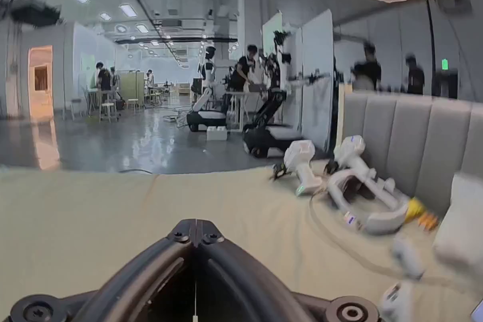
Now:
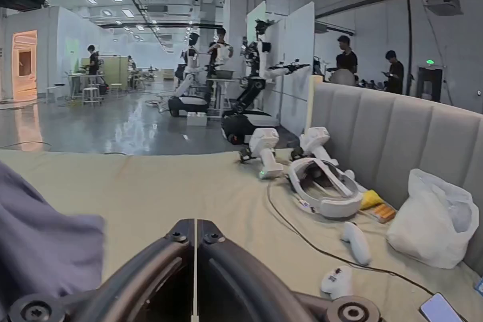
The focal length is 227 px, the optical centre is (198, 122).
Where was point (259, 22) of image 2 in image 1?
[277, 34]
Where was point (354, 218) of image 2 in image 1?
[401, 230]
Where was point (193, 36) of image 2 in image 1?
[210, 49]
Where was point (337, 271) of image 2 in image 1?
[396, 288]
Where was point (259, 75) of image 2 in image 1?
[280, 87]
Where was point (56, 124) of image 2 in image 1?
[73, 140]
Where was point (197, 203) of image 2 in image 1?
[236, 224]
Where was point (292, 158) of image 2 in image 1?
[328, 171]
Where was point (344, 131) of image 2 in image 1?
[381, 140]
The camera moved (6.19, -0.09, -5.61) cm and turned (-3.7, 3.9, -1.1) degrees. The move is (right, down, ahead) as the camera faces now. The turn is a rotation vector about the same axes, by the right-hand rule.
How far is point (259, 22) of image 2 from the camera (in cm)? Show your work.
Same point in image 1: (277, 34)
Lens distortion: too large to triangulate
Depth ≈ 251.2 cm
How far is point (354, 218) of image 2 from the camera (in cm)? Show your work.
Same point in image 1: (401, 230)
Lens distortion: too large to triangulate
Depth ≈ 51.6 cm
